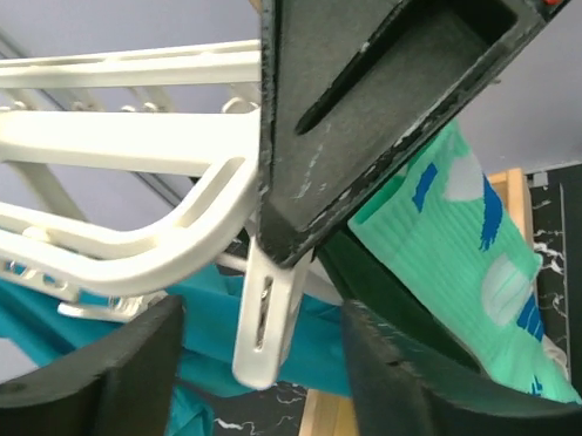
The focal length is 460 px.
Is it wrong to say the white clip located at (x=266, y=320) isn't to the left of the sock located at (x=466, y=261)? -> yes
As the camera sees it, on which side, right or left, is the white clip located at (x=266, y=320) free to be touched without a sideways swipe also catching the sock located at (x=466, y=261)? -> left
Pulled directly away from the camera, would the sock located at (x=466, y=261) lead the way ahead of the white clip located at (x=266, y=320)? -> yes
